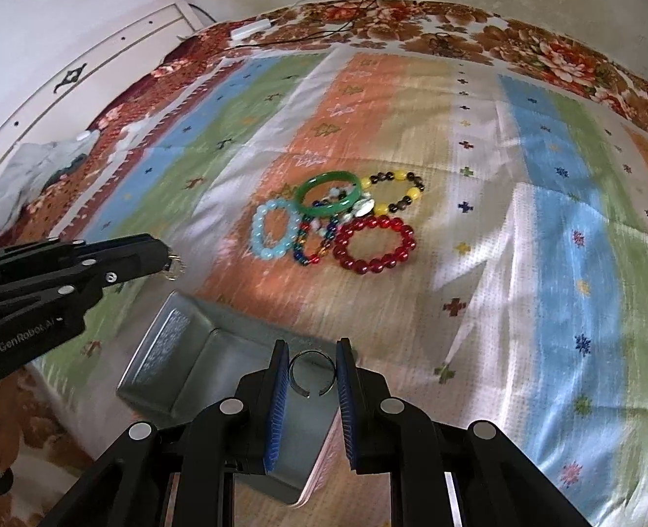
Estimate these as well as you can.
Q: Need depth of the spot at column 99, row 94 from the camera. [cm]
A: 65.9 cm
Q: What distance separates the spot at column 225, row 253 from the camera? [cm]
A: 29.2 cm
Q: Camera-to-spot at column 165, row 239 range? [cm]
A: 31.6 cm
